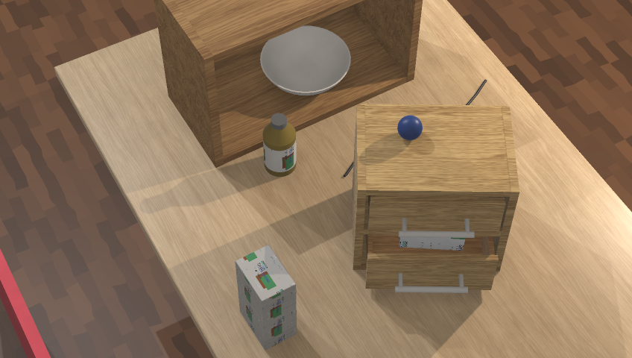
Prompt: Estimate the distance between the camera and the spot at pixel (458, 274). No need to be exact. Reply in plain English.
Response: Around 2.0 m.

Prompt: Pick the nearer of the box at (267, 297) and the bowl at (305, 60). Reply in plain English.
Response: The box is closest.

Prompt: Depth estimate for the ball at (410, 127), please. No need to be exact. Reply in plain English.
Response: That's 1.9 m.

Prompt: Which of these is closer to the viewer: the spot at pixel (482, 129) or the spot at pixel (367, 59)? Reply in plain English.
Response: The spot at pixel (482, 129) is the nearer one.

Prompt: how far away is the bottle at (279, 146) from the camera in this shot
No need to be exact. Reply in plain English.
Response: It's roughly 2.1 m from the lens.

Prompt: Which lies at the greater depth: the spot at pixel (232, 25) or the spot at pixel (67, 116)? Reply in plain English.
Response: I'd go with the spot at pixel (67, 116).

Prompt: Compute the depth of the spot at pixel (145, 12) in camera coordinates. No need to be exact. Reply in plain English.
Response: Close to 3.4 m.

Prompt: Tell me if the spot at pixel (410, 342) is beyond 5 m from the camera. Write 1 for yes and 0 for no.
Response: 0

